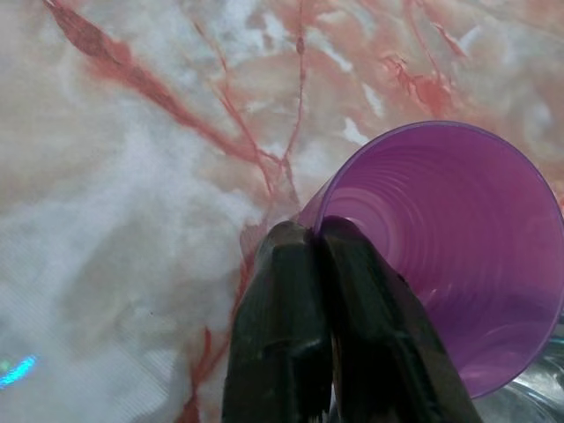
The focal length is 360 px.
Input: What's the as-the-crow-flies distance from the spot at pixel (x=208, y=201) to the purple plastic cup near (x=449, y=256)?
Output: Roughly 113 millimeters.
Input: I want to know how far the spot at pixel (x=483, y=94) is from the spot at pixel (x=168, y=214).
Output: Roughly 226 millimeters.
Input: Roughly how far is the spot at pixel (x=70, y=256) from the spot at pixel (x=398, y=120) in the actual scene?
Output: Roughly 194 millimeters.
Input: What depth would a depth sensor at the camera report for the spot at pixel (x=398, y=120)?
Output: Roughly 219 millimeters.
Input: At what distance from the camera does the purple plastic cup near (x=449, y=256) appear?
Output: Roughly 143 millimeters.
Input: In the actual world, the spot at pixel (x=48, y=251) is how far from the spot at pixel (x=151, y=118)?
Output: Roughly 78 millimeters.
